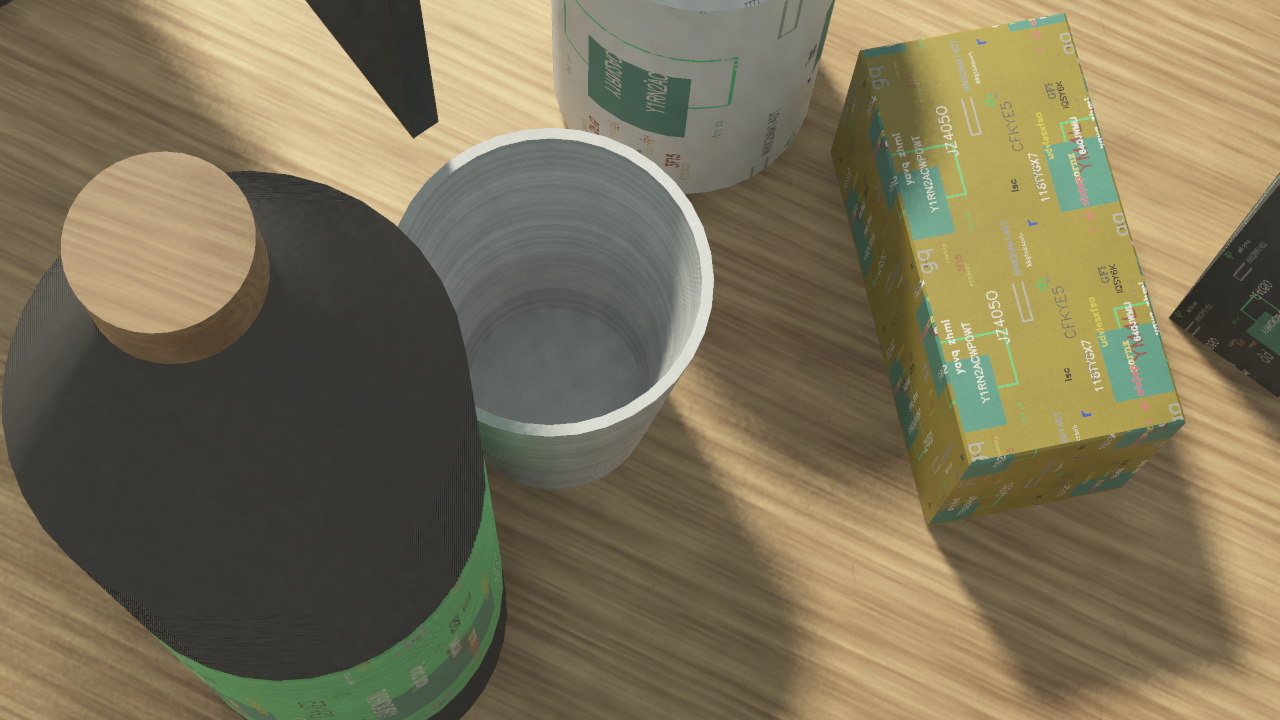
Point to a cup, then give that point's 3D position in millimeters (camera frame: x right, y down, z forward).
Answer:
[565,294], at (-22, -20, 644)

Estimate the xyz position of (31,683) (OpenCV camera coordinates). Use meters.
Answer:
(-0.176, 0.094, 0.620)

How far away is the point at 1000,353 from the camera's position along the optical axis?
0.579 metres

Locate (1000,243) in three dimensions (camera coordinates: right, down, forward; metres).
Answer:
(0.099, -0.032, 0.588)

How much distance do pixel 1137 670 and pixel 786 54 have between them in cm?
20.9

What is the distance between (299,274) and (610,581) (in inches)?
11.26

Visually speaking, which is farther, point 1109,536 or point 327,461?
point 1109,536

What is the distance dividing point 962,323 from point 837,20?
0.490 ft

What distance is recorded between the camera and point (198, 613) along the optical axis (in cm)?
39.4

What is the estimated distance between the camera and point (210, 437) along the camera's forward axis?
1.182 ft

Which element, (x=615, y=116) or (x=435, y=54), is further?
(x=435, y=54)

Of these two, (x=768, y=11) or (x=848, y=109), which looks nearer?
(x=768, y=11)

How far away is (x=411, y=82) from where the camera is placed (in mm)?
519

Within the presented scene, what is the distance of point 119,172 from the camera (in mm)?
335

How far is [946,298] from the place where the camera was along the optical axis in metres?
0.583

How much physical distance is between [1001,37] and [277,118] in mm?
227

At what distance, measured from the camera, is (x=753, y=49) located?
22.50 inches

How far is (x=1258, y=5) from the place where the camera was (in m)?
0.696
